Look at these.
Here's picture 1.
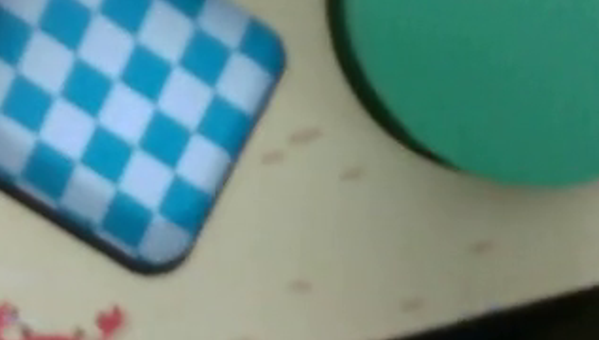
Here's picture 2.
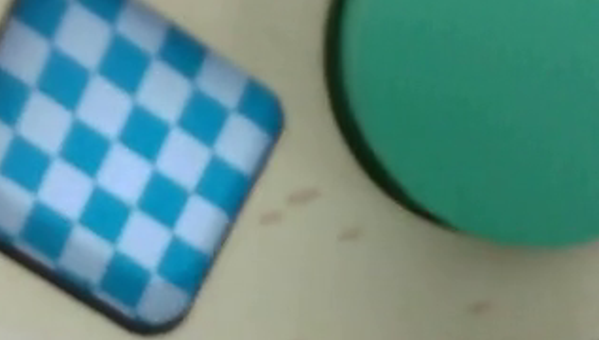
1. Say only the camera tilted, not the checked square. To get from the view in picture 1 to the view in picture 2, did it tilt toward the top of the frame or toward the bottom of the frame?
toward the top of the frame
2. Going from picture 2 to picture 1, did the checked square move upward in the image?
yes
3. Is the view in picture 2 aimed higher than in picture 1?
yes
